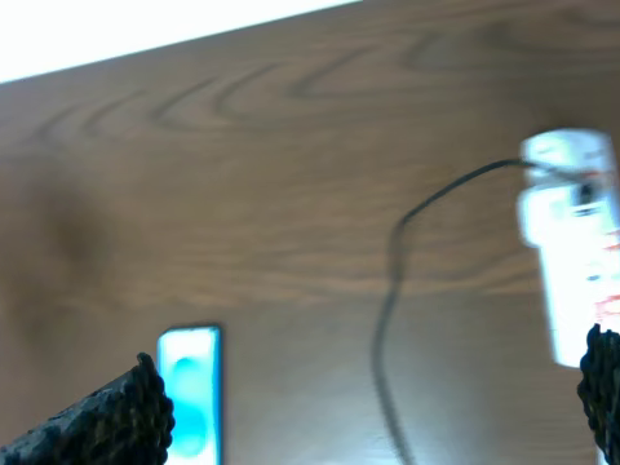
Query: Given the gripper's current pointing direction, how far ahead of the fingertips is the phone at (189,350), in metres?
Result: around 0.289 m
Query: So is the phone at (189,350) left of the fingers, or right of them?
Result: left
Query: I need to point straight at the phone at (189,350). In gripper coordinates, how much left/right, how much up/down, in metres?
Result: left 0.188 m / down 0.239 m
